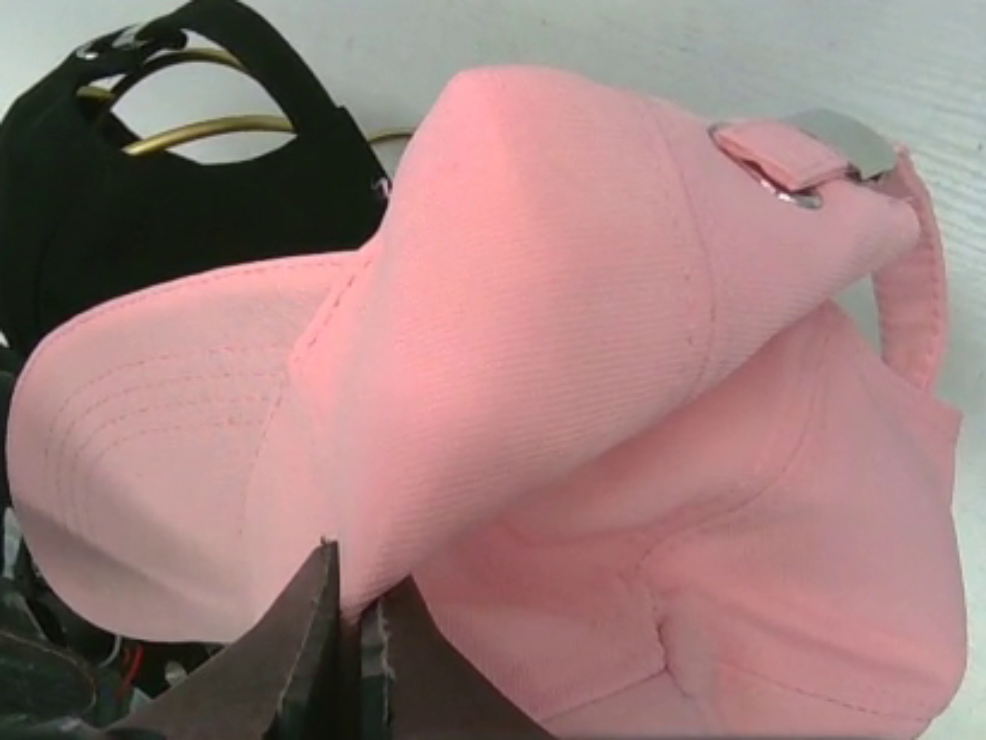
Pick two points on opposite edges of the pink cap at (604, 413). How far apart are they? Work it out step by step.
Physical size ≈ 18.0 cm
Edge pixels: (115, 302), (948, 491)
Size in the image = √((948 - 115)² + (491 - 302)²) = 854 px
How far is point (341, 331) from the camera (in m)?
0.16
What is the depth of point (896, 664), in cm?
18.8
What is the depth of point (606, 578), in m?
0.18
